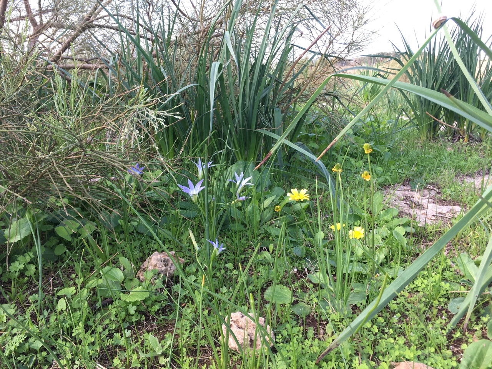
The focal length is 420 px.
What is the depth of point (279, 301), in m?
0.59
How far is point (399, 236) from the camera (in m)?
0.69
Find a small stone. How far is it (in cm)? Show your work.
Position in the image: (246, 332)
Edges: (221, 325), (273, 341)
Span in the image = √((273 − 221)² + (341 − 325)²) = 54 px
True span ≈ 7.0 cm
Depth = focal length × true span ÷ span in the image = 420 × 7.0 ÷ 54 = 54.4 cm
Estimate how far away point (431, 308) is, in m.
0.58
